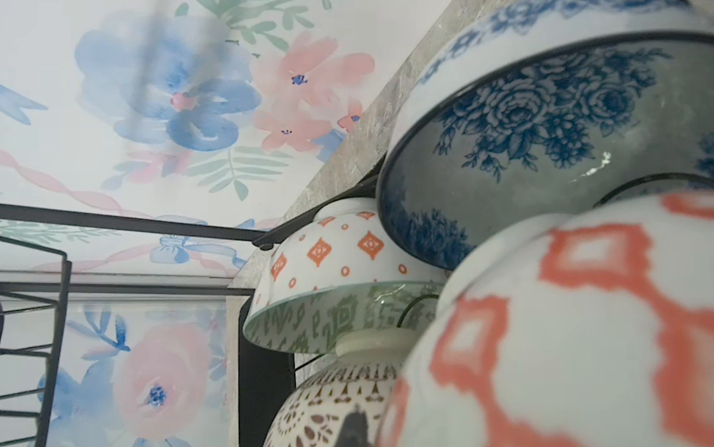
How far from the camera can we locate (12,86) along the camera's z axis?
1.129ft

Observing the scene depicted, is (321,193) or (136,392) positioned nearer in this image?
(321,193)

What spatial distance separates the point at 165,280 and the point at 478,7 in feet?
1.934

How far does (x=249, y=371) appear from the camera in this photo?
0.391 m

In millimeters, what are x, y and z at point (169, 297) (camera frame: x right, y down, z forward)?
(-282, 102, 700)

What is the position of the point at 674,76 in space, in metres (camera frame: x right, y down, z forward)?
(0.102, -0.044, 0.132)

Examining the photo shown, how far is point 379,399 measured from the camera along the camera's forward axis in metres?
0.172

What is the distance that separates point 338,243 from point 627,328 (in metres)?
0.146

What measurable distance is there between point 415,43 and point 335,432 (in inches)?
10.83

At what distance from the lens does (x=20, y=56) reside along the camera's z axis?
0.321 meters

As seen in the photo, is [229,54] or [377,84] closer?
[229,54]

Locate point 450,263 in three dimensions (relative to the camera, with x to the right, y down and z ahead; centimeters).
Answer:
(3.7, 1.4, 17.6)

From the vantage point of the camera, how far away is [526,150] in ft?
0.592

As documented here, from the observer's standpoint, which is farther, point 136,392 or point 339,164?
point 136,392

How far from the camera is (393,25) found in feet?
1.075

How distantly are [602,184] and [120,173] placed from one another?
0.439 m

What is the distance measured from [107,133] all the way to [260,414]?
0.264 meters

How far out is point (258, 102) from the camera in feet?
1.269

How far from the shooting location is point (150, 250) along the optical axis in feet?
1.986

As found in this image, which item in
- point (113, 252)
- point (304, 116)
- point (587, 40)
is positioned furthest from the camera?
point (113, 252)

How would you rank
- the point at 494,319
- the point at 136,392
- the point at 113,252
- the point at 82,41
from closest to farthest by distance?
the point at 494,319, the point at 82,41, the point at 113,252, the point at 136,392

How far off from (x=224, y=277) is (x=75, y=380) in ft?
0.721

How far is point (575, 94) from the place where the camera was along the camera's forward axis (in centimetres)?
16.0
